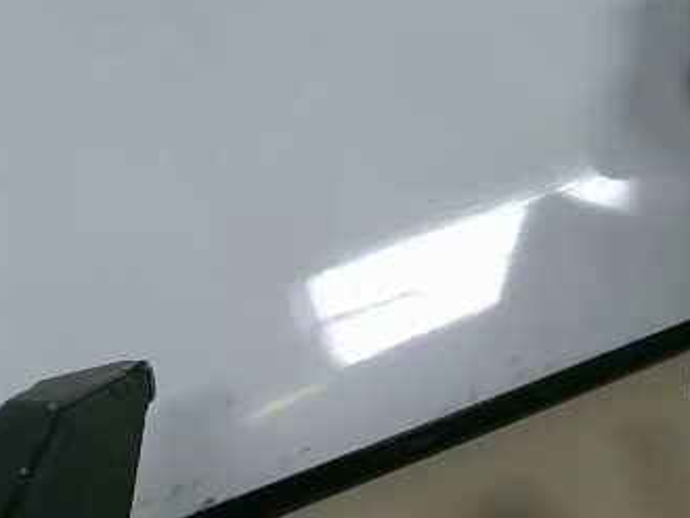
What's the depth of the point at [613, 36] in this frame (m)? Leave out the unit. Answer: 0.16
Can you tell how far the point at [332, 175] is from the camera (m)? Leave out the unit. Answer: 0.14
Now find how far the point at [332, 175] is from the point at [548, 45]. In m, please. Leave out the unit. Answer: 0.05
The point at [613, 36] from the point at [573, 363], distance (m)? Leave out the unit. Answer: 0.07
What is the distance between the camera and the point at [548, 45] (m)? Leave out the unit. Answer: 0.16
From the camera, how far is the point at [265, 238] (m)? Leave out the unit. Answer: 0.13
